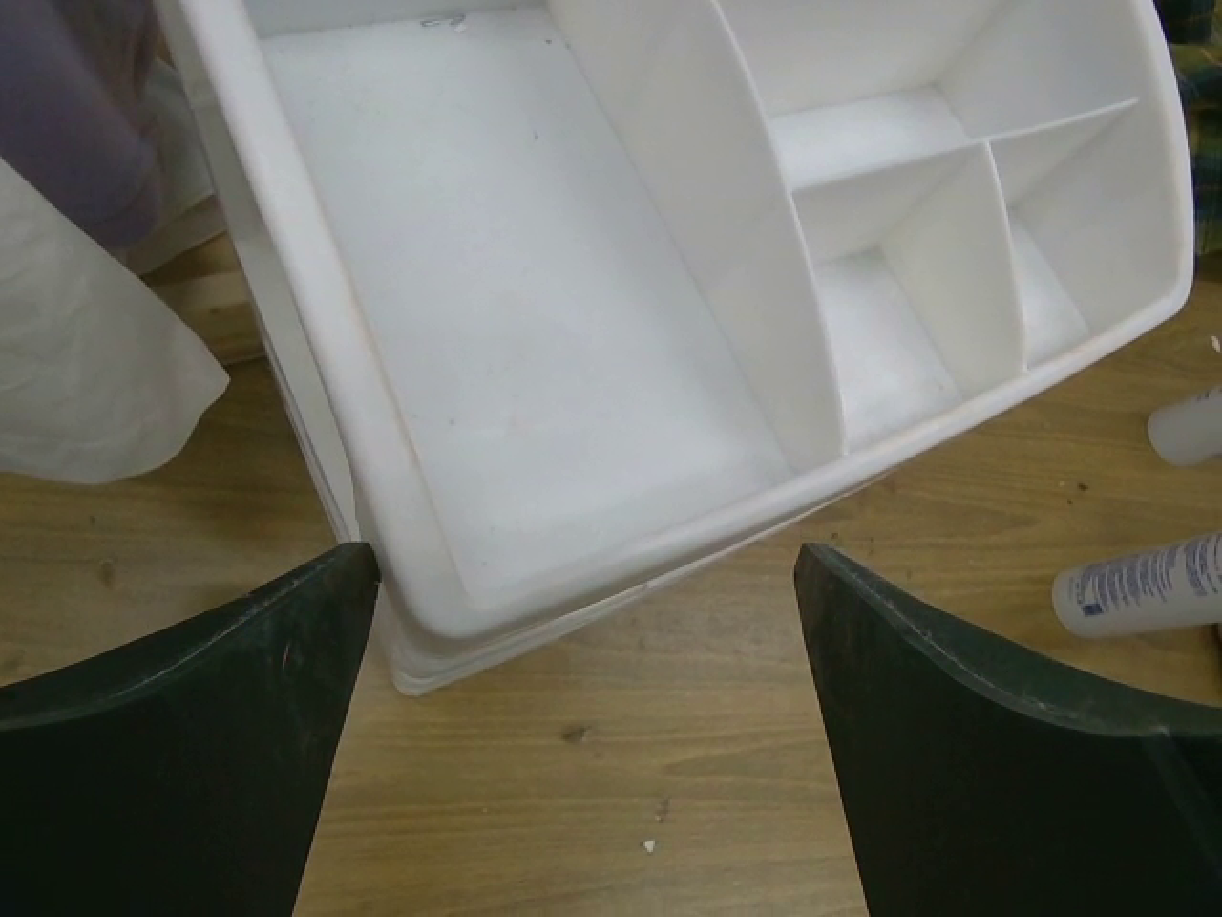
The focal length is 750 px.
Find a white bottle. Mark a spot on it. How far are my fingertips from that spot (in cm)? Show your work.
Where the fingertips would meet: pixel (583, 562), depth ~ 14.9 cm
White bottle: pixel (1165, 587), depth ~ 38.0 cm
Forward = object depth - fingertip depth = 38.0 - 14.9 = 23.1 cm
Right of the fingertips ~ 28.9 cm
Down from the fingertips ~ 4.3 cm
Total distance = sqrt(forward**2 + right**2 + down**2) = sqrt(23.1**2 + 28.9**2 + 4.3**2) = 37.2 cm
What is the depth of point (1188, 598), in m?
0.372
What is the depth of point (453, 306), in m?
0.180
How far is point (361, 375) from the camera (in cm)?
12.0
